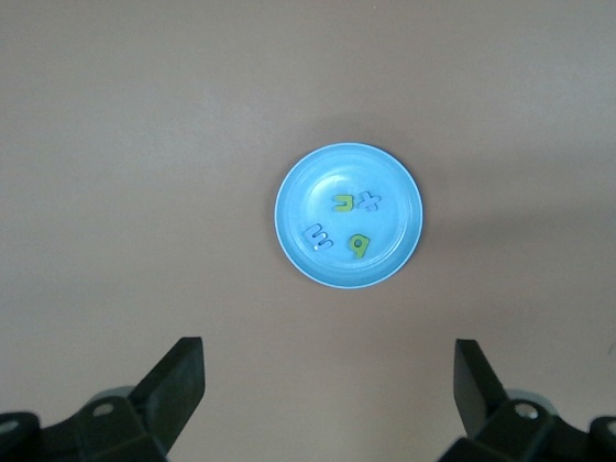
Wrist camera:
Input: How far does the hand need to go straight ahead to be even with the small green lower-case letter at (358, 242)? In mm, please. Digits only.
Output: 435
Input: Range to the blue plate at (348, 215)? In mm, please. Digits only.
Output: 597
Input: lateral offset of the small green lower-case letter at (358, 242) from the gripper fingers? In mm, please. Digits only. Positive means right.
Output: 13
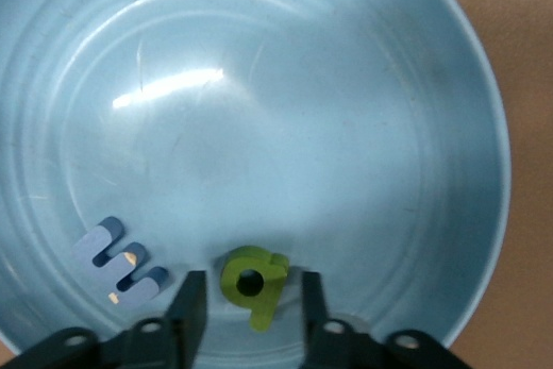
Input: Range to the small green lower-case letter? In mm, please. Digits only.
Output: 160
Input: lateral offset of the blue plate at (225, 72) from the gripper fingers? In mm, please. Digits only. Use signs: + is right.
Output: -8
